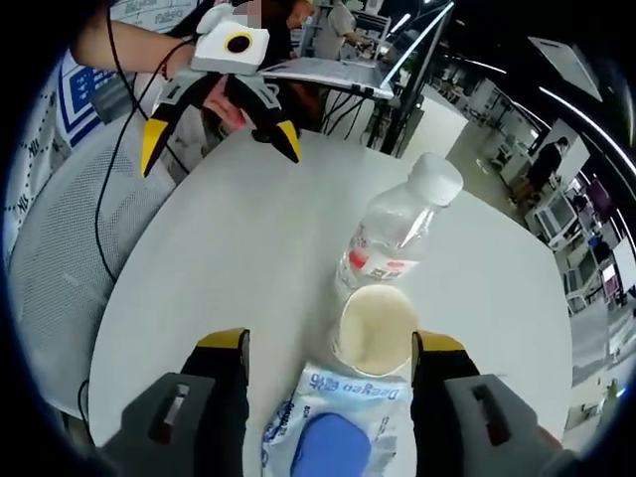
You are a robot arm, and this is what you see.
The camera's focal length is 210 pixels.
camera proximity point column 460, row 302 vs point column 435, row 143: point column 460, row 302
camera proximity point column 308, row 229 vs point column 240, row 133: point column 308, row 229
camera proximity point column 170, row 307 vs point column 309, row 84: point column 170, row 307
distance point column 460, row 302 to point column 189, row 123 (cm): 71.1
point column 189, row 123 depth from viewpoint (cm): 39.5
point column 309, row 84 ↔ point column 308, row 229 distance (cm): 28.3
